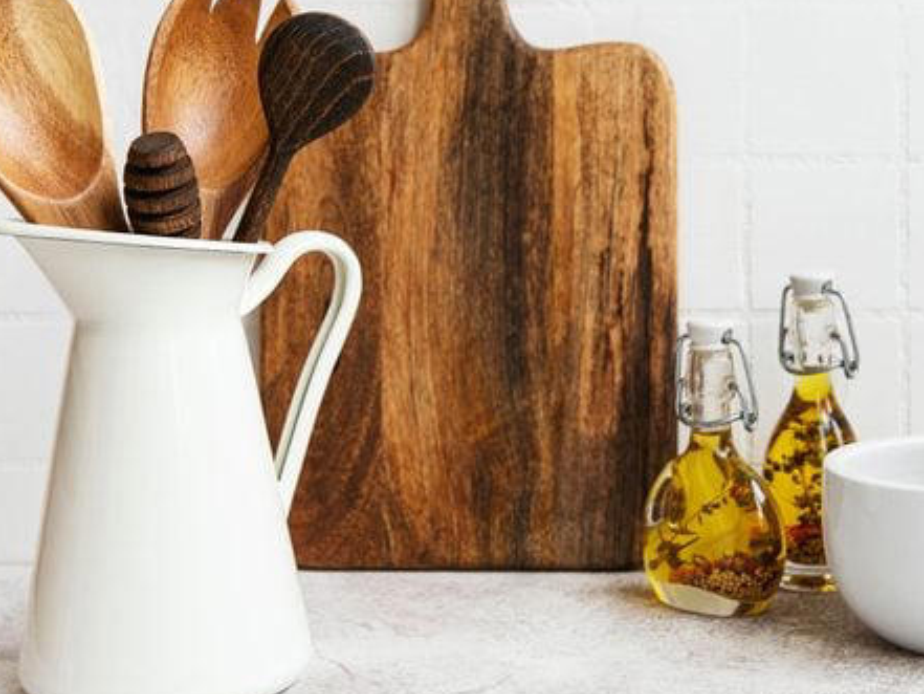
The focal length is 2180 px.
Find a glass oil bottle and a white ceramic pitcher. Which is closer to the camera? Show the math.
Glass oil bottle: pixel (809, 420), depth ~ 117.6 cm
White ceramic pitcher: pixel (168, 479), depth ~ 97.8 cm
Depths: 97.8 < 117.6
Answer: white ceramic pitcher
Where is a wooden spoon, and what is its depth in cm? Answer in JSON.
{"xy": [19, 87], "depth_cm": 100.3}
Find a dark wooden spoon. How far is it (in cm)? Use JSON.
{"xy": [304, 97], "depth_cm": 100.1}
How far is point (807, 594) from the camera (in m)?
1.162
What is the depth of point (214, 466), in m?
0.987
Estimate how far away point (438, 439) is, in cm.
121.4
